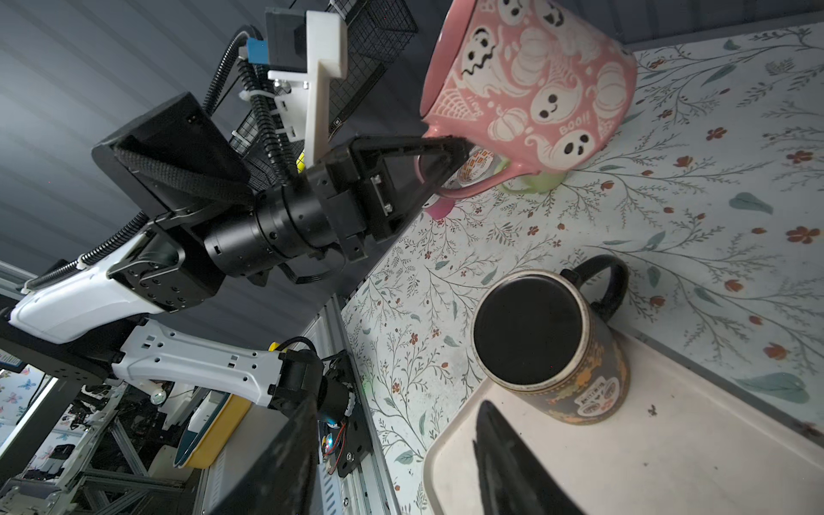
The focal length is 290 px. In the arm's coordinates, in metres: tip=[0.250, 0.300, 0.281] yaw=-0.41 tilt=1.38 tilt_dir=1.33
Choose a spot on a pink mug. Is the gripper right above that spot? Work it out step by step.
Pink mug: pixel (530, 84)
Spot straight below the gripper: below the image
Error right in the image ≈ 0.098 m
Error up in the image ≈ 0.144 m
Image right, in the arm's axes = (cos(yaw), sin(yaw)) = (cos(-0.41), sin(-0.41)) = (0.917, -0.399)
Image up, in the arm's axes = (-sin(yaw), cos(yaw)) = (0.399, 0.917)
Move = error right × image right + error up × image up = 0.098 × (0.917, -0.399) + 0.144 × (0.399, 0.917) = (0.147, 0.093) m
Target = tip + move = (0.250, 0.300) + (0.147, 0.093) = (0.397, 0.393) m
Distance to move = √(0.147² + 0.093²) = 0.174 m
Lined up (within 0.02 m)? 0.174 ≥ 0.02, so no
